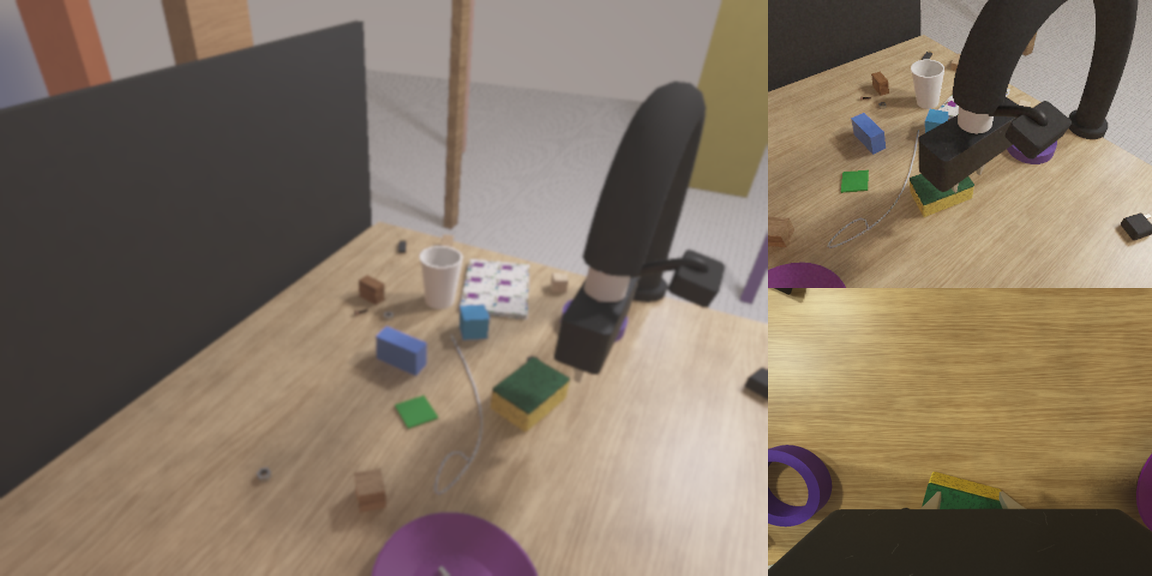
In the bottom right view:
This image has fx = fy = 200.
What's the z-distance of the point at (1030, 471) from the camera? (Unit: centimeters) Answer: 26.7 cm.
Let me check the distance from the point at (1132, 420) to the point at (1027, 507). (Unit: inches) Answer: 7.0 in.
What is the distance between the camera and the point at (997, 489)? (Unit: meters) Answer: 0.267 m.
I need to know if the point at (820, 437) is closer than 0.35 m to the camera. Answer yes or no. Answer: Yes.
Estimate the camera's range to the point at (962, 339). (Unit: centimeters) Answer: 23.5 cm.
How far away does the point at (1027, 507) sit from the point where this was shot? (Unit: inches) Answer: 10.9 in.
